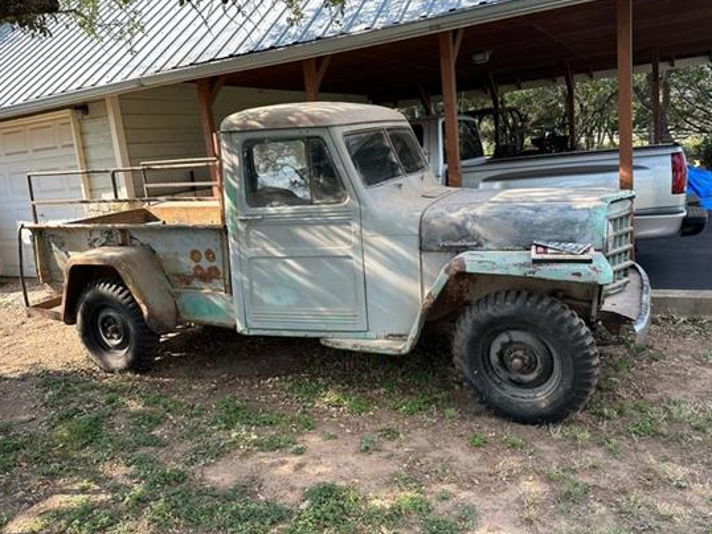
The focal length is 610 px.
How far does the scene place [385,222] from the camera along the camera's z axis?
4.02m

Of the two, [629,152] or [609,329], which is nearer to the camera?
[609,329]

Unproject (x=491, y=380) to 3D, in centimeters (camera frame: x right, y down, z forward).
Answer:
(84, 70, 383)

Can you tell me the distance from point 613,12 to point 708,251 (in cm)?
293

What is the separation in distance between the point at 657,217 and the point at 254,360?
407 centimetres

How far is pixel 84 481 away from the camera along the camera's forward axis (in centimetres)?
354

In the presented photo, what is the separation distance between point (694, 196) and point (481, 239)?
13.4 ft

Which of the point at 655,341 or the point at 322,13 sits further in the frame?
the point at 322,13

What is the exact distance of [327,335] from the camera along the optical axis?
4286 mm

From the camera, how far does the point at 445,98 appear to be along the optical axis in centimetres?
593

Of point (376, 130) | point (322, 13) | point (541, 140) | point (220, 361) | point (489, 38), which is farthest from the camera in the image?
point (541, 140)

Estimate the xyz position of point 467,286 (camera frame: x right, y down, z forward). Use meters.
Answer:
(0.72, 0.12, 3.98)

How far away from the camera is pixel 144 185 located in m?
5.50

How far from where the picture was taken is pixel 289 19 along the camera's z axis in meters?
6.86

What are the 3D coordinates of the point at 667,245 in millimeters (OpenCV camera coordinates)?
(3914, -275, 7761)

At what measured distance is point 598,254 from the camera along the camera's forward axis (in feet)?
11.5

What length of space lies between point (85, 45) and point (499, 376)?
27.8 feet

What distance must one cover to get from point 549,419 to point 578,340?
0.54 m

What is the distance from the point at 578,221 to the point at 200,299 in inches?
113

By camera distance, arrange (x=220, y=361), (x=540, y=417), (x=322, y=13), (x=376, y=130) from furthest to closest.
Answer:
(x=322, y=13), (x=220, y=361), (x=376, y=130), (x=540, y=417)

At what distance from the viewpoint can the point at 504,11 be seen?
16.9 feet

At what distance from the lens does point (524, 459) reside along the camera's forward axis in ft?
11.3
